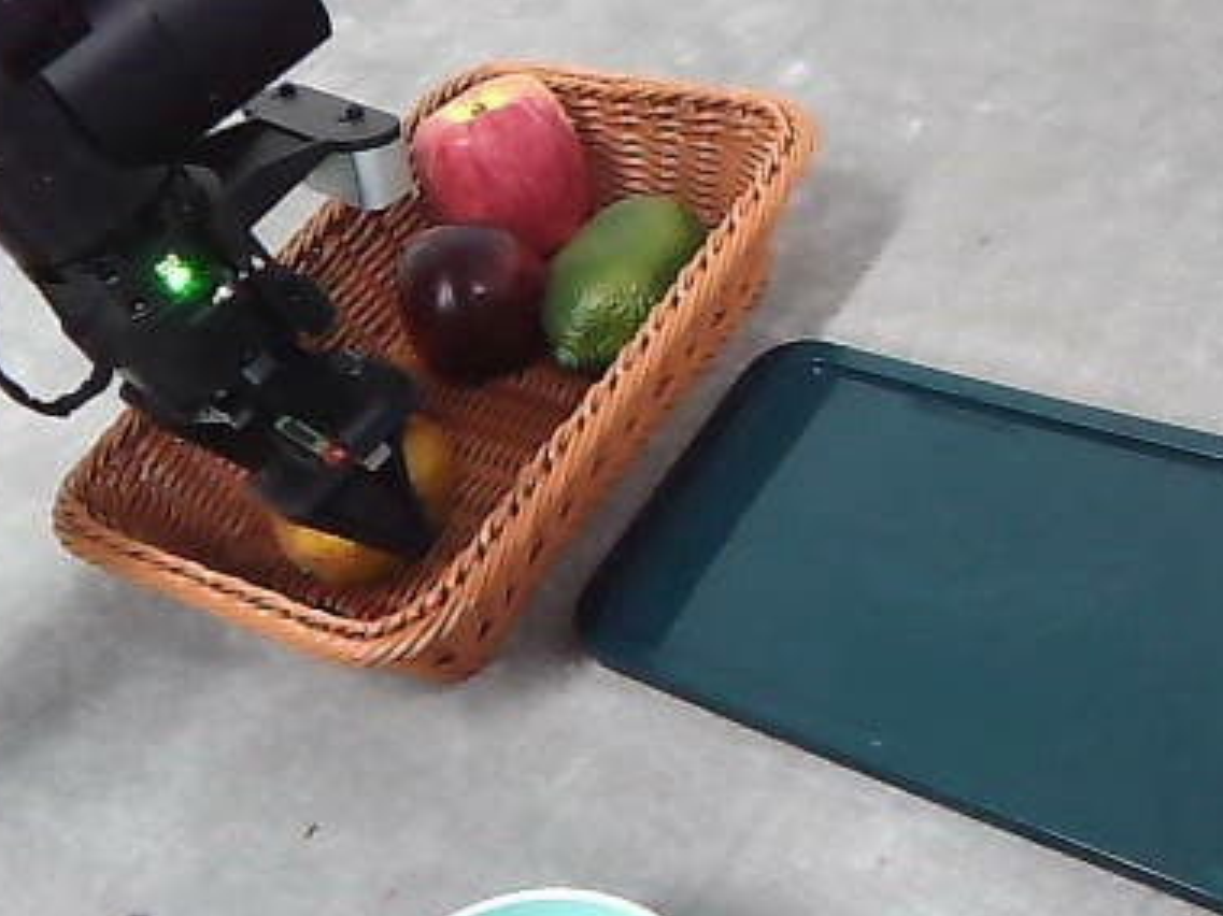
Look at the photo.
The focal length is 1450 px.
How distant is the dark red-purple fruit at (472,295) from the dark teal plate at (1030,620)?
A) 57.9 centimetres B) 89.3 centimetres C) 37.6 centimetres D) 24.4 centimetres
=> D
Calculate the distance from the green fruit at (617,272) to the orange fruit at (327,540).
A) 39.6 centimetres B) 24.0 centimetres C) 14.6 centimetres
=> C
Can you measure the red apple at (498,159) to the basket at (614,424)?
A) 22.2 centimetres B) 33.5 centimetres C) 14.7 centimetres
=> C
